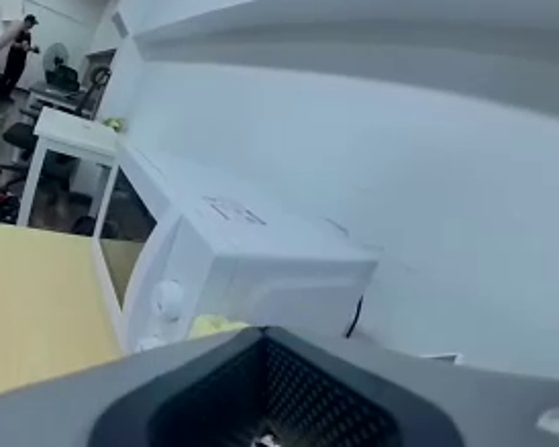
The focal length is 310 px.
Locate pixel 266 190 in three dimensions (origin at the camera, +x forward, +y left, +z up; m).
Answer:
(0.858, 0.037, 0.091)

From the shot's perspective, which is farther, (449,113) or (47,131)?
(47,131)

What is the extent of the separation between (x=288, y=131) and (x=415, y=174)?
38.5cm

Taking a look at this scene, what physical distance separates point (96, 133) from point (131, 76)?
848 millimetres

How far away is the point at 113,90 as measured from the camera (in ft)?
6.58

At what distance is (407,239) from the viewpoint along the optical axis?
22.44 inches

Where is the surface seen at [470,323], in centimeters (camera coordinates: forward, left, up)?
(47.3, -31.7, -17.2)

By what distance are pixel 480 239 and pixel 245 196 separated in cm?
40.1

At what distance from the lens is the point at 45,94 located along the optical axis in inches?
86.81

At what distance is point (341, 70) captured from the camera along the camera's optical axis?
721 millimetres

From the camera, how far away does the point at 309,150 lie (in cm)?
76.7

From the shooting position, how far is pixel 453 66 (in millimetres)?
527

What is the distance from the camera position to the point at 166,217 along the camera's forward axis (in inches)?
12.88

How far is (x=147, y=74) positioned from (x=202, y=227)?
81.31 inches

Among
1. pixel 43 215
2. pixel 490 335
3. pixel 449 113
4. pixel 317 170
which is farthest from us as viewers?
pixel 43 215

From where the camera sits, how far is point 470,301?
47.9cm

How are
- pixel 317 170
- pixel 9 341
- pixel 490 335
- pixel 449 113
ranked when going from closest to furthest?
1. pixel 9 341
2. pixel 490 335
3. pixel 449 113
4. pixel 317 170

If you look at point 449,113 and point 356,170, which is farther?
point 356,170

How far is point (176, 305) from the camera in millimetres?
284

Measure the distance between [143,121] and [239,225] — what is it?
1705 mm

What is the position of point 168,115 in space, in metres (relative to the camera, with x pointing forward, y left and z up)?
(1.456, 0.573, 0.553)

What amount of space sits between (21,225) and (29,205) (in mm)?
111

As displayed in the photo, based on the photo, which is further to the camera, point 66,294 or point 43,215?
point 43,215
